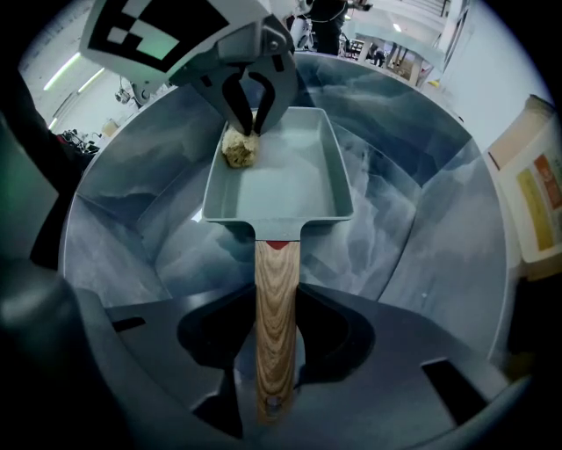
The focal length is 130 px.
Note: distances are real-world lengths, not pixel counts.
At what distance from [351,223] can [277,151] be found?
15.3 centimetres

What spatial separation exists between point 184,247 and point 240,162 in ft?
0.462

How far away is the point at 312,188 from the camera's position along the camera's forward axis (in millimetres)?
173

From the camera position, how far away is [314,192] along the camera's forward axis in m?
0.171

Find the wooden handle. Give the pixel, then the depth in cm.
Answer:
(277,300), 9.7 cm

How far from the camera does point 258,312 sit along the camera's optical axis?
0.308 feet

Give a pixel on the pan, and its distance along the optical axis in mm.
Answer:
(290, 170), 183 mm

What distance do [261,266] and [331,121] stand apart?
0.981 ft

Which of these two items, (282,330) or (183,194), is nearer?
(282,330)

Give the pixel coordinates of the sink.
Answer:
[413,219]

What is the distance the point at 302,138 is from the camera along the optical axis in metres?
0.204

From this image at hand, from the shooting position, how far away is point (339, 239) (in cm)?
15.4

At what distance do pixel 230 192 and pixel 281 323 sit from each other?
6.47 inches

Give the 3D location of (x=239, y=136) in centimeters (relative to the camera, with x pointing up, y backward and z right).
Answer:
(11.4, -15.7, -5.4)

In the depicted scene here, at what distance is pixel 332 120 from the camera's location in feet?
0.737

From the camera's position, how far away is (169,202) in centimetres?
17.5

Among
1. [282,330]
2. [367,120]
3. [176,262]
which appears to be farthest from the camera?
[367,120]

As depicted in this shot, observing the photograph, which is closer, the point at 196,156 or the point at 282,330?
the point at 282,330

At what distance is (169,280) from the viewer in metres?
0.137

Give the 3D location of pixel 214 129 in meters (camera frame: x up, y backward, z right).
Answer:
(0.155, -0.184, -0.109)
